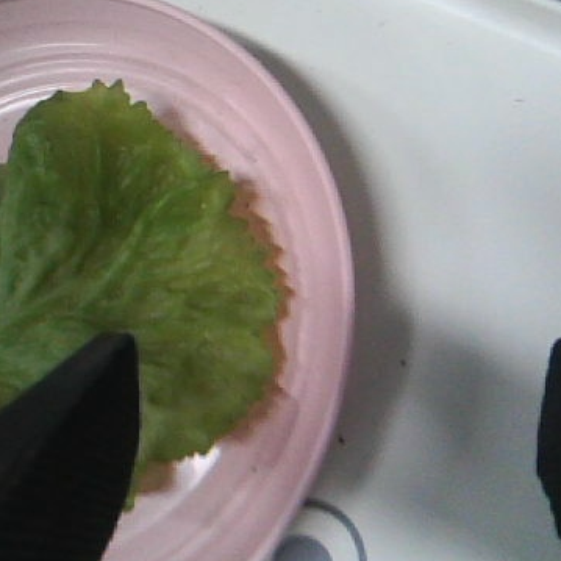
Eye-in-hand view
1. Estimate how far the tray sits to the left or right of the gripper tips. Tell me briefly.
Should be 6.1cm right.
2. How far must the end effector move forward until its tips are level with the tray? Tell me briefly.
Around 10.8cm to go.
